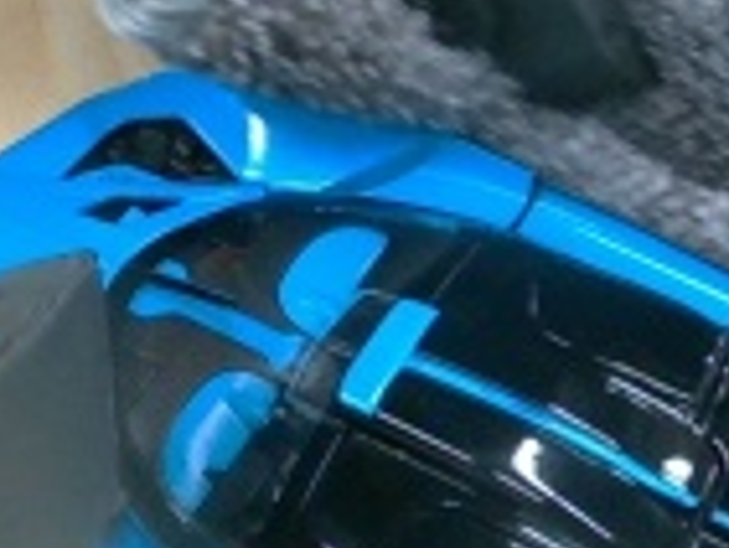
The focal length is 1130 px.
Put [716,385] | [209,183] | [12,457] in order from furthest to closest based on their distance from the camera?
[209,183]
[716,385]
[12,457]

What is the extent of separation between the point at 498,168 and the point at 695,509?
4.1 centimetres

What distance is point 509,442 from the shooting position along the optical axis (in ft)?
0.308

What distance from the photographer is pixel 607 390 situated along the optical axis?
0.097m

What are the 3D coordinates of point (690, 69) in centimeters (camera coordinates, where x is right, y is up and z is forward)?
(3.3, 2.1, 11.2)

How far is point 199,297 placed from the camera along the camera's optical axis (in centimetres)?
10.3

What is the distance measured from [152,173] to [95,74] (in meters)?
0.057

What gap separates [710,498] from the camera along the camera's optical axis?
0.295 feet

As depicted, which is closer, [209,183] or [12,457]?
[12,457]

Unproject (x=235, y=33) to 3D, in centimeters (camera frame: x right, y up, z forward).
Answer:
(-1.2, 2.3, 11.0)

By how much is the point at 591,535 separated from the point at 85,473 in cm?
3.9

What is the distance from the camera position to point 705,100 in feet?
0.367

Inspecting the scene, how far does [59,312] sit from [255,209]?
39 millimetres

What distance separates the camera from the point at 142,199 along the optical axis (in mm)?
108

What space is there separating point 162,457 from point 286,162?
3.6 cm

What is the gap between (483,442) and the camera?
9.4cm

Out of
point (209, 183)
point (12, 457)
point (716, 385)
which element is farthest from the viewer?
point (209, 183)

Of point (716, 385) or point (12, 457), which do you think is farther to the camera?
point (716, 385)

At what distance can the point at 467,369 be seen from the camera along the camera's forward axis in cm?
9.8

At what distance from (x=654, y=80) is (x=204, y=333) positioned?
0.170 feet

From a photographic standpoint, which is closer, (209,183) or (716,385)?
(716,385)

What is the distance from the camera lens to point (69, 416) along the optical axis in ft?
0.263

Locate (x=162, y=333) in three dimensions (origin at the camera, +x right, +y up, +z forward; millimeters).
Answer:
(-18, -5, 101)
